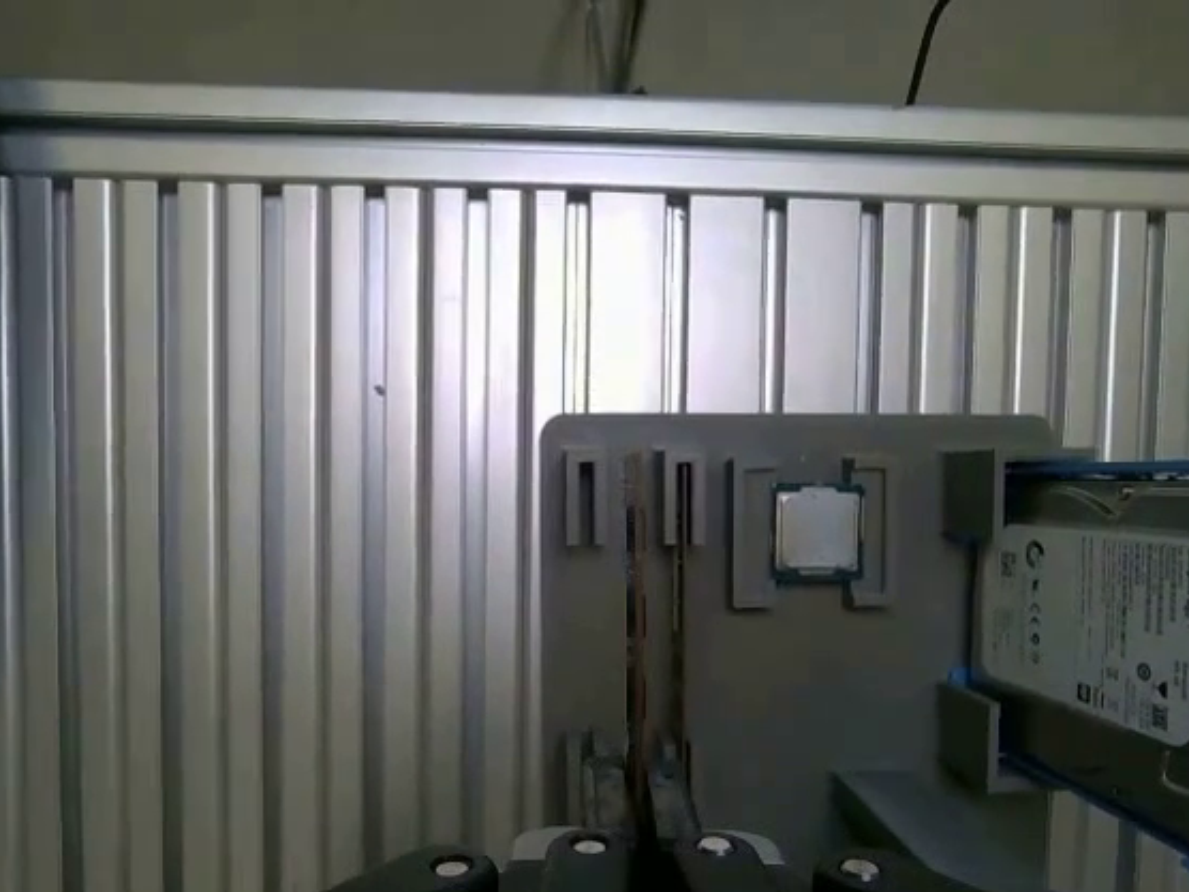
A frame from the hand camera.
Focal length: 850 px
Width across the square silver processor chip at <815, 514>, please. A rough figure will do.
About 33 millimeters.

